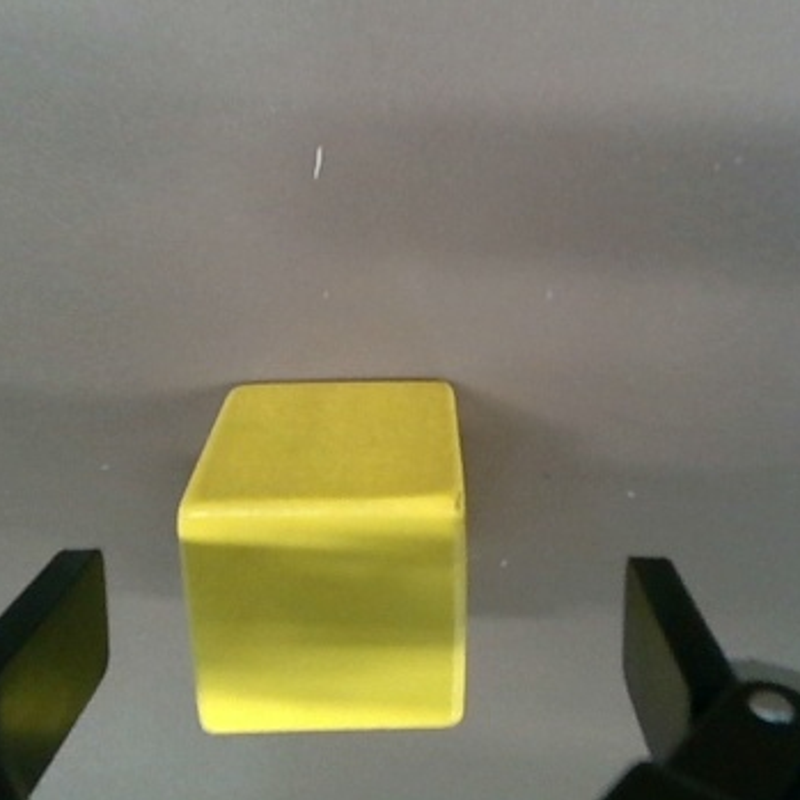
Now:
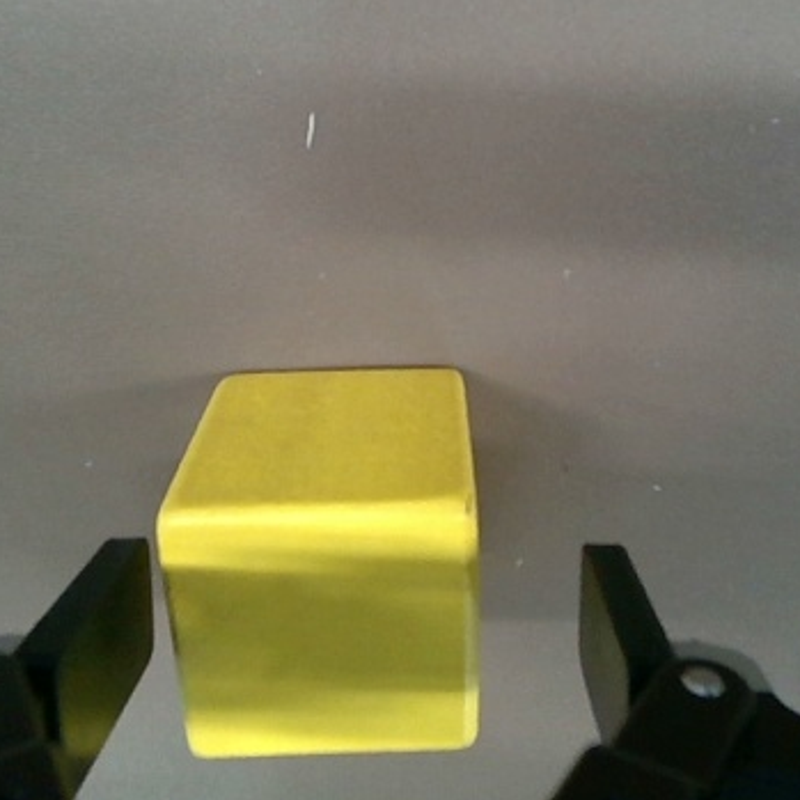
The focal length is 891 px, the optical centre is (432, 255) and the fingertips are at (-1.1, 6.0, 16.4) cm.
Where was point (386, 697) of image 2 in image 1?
[379, 679]
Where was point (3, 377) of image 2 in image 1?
[28, 384]
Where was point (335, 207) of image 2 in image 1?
[339, 232]
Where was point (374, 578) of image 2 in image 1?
[370, 568]
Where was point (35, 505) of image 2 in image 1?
[55, 503]
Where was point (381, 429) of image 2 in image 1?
[379, 435]
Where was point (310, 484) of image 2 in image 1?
[315, 482]
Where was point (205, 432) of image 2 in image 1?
[218, 436]
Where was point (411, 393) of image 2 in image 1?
[406, 402]
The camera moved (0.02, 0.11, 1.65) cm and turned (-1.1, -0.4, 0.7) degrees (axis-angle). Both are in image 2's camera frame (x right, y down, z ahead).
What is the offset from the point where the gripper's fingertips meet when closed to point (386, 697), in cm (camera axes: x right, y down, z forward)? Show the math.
Match in image 1: (379, 679)
Lens distortion: small
Corrected for the turn = (379, 679) rotated by (1.1, 0.4, -0.7) degrees = (391, 659)
Parallax in y = 659 - 697 = -38 px
Pixels from centre = 659 - 255 = 404 px
Depth = (focal length * move down - pixels from centre * move ahead) / parallax = (891 * 0.11 - 404 * 1.65) / (-38) = (98.01 - 666.6) / (-38) = -568.59 / (-38) = 15.0 cm
Right of the camera = (x - centre x) * depth / focal length = (386 - 432) * 15.0 / 891 = -0.8 cm
Down from the camera = (y - centre y) * depth / focal length = (697 - 255) * 15.0 / 891 = 7.4 cm
Offset = (right, down, depth) - fingertips = (-0.8, 7.4, 15.0) - (-1.1, 6.0, 16.4) = (0.3, 1.4, -1.4) cm
Is that point where the fingertips would close? maybe
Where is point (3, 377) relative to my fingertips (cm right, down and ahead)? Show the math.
Match in image 1: (28, 384)
Lens distortion: small
Corrected for the turn = (28, 384) rotated by (1.1, 0.4, -0.7) degrees = (38, 371)
Parallax in x = 38 - 3 = 35 px
Pixels from centre = 38 - 432 = -394 px
Depth = (focal length * move right - pixels from centre * move ahead) / parallax = (891 * 0.02 - (-394) * 1.65) / 35 = (17.82 - (-650.1)) / 35 = 667.92 / 35 = 19.1 cm
Right of the camera = (x - centre x) * depth / focal length = (3 - 432) * 19.1 / 891 = -9.2 cm
Down from the camera = (y - centre y) * depth / focal length = (377 - 255) * 19.1 / 891 = 2.6 cm
Offset = (right, down, depth) - fingertips = (-9.2, 2.6, 19.1) - (-1.1, 6.0, 16.4) = (-8.1, -3.4, 2.7) cm
Is that point where the fingertips would close? no
